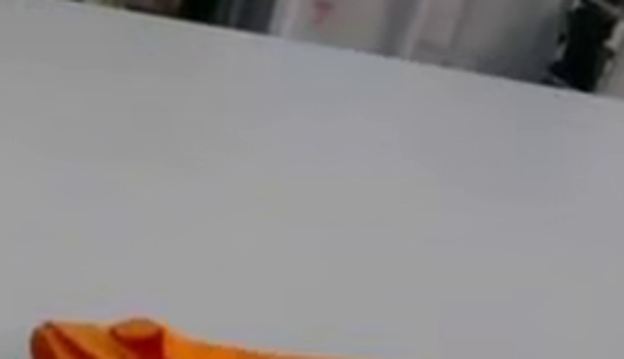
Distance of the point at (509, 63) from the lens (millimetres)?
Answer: 2139
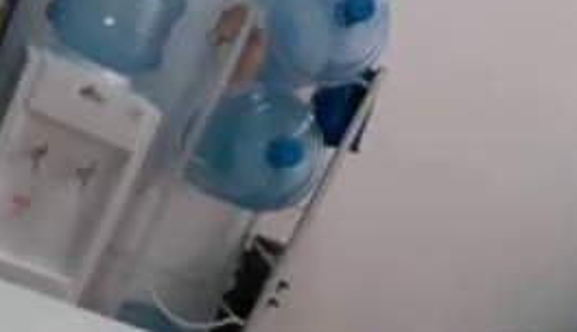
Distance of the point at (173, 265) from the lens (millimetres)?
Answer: 2029
